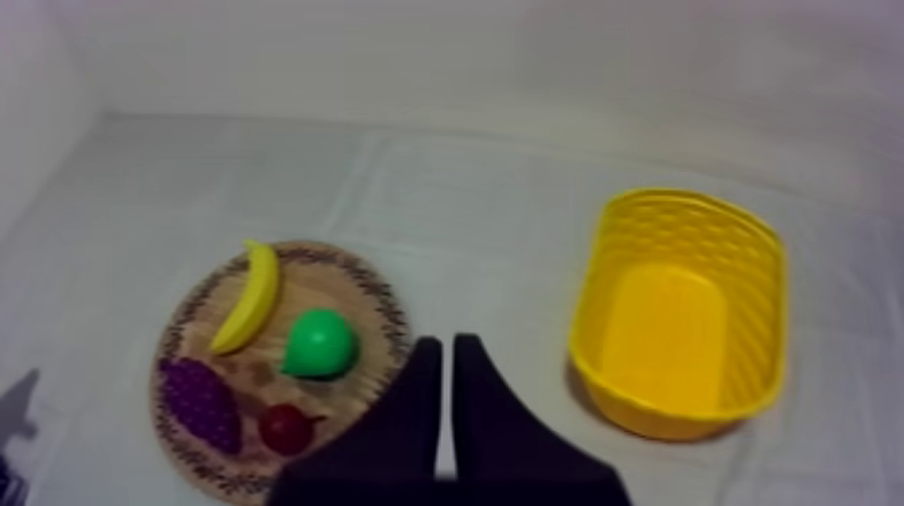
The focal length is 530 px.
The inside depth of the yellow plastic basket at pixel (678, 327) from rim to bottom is 104 millimetres.
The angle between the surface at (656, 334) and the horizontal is 0°.
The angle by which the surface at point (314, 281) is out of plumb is 82°.
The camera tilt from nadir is 37°.
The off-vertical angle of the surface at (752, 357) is 13°.
